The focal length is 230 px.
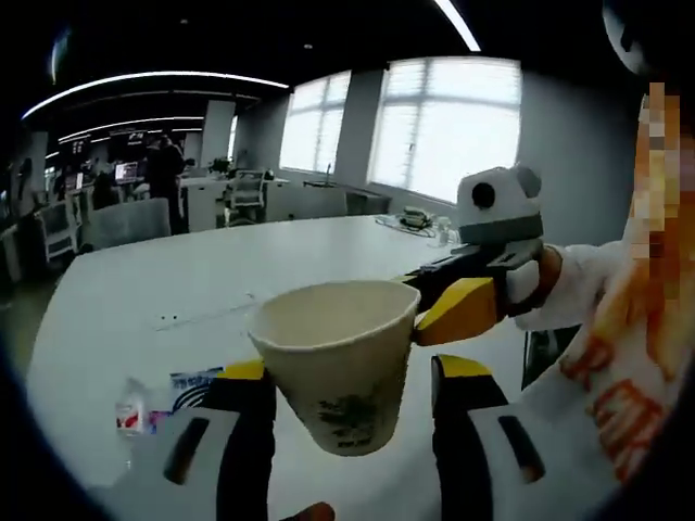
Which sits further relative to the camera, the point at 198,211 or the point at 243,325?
the point at 198,211

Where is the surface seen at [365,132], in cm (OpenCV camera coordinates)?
(14.8, -164.7, 270.1)

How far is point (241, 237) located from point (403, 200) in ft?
6.761

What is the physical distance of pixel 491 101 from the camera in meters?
1.609

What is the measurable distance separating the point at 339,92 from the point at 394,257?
330.8 centimetres

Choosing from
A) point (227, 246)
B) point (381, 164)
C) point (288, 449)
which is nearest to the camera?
point (288, 449)

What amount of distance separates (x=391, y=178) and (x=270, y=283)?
2.399m

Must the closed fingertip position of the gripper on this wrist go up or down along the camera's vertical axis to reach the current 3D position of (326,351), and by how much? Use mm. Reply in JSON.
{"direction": "up", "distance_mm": 20}

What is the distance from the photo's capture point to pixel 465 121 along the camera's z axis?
6.126 ft

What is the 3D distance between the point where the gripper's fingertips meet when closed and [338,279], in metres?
0.547

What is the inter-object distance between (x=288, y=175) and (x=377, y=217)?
121.29 inches

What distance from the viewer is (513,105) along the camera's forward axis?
1.467 meters

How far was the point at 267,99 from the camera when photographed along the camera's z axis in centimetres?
427.7

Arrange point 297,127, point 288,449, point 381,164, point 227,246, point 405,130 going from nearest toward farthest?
point 288,449 → point 227,246 → point 405,130 → point 381,164 → point 297,127

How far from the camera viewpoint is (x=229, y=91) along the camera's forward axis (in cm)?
360.9

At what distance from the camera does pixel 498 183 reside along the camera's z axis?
151 millimetres

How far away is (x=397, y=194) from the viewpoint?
2.585 m

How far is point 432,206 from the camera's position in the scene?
232.6 centimetres

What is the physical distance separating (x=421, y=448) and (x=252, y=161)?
6.054 meters

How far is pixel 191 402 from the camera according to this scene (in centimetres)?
20.6

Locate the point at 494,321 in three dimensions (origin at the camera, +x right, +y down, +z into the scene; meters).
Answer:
(0.078, 0.035, 0.107)

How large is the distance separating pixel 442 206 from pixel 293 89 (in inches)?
151.99

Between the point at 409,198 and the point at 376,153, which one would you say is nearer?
the point at 409,198

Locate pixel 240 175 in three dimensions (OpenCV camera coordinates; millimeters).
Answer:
(-1585, -1157, 2776)

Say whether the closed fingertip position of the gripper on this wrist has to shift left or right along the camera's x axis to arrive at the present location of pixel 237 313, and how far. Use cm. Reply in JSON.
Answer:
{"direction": "left", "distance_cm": 25.2}

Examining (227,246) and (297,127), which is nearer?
(227,246)

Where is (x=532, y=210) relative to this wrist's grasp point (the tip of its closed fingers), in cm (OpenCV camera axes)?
(13.9, -8.7, 0.9)
